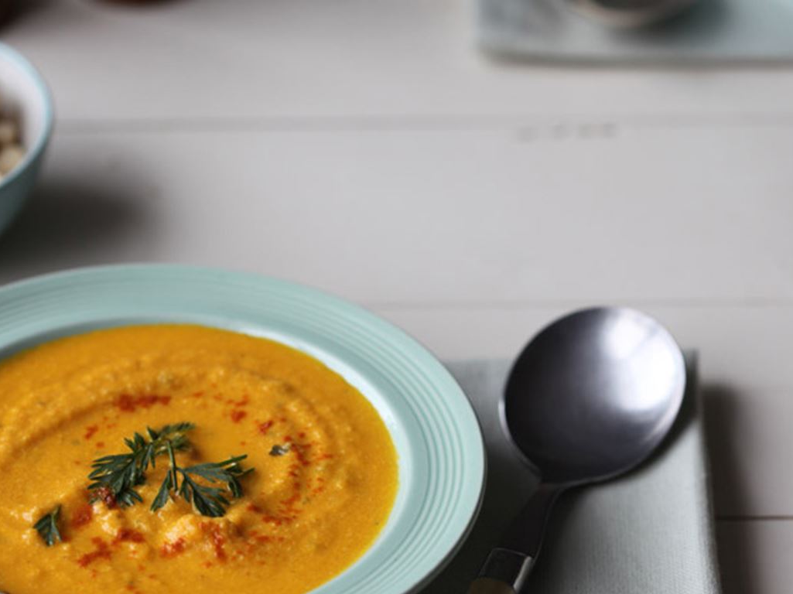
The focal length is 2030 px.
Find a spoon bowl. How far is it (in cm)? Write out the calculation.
Location: (593, 394)
Edge pixels: (521, 454), (669, 333)
Span in pixels = sqrt((669 - 521)^2 + (454 - 333)^2) = 191 px
Physical span: about 5.9 cm
Distance from the camera = focal length * physical span / span in pixels = 2030 * 5.9 / 191 = 62.7 cm
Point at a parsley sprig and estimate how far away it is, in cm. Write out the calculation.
Location: (176, 476)
Edge pixels: (94, 466), (251, 472)
Span in pixels = sqrt((251 - 94)^2 + (472 - 466)^2) = 157 px
Physical span: about 4.2 cm
Distance from the camera = focal length * physical span / span in pixels = 2030 * 4.2 / 157 = 54.3 cm
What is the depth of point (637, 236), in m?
0.748
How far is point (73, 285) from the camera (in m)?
0.615
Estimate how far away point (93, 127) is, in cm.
81.1
